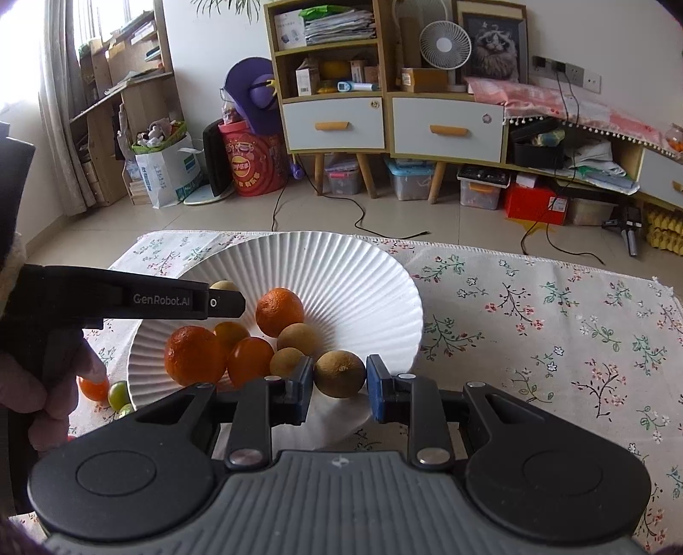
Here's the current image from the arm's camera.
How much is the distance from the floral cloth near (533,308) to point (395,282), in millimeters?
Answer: 133 mm.
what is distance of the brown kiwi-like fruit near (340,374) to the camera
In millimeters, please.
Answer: 131 mm.
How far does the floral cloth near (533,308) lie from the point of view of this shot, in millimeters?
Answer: 240 mm.
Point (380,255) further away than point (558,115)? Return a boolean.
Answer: False
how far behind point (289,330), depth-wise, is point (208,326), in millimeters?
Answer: 34 mm.
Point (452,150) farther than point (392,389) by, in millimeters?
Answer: 821 mm.
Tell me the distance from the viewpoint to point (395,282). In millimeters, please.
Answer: 221 mm.
